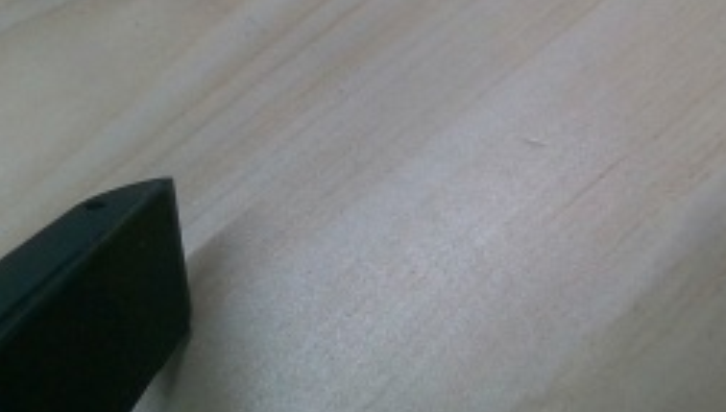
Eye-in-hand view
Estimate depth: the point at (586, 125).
about 14.0 centimetres

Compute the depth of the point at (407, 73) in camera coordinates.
about 15.0 centimetres

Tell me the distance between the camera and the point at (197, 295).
about 13.5 centimetres

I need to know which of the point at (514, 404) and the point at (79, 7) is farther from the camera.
the point at (79, 7)

